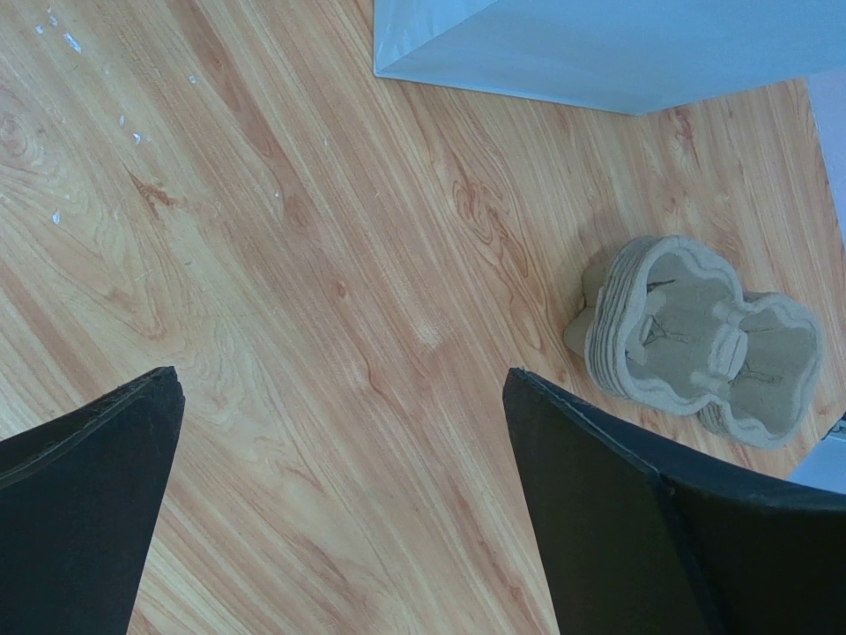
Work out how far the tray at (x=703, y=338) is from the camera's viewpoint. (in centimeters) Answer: ~37.3 cm.
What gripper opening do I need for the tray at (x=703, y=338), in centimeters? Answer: ~10.4 cm.
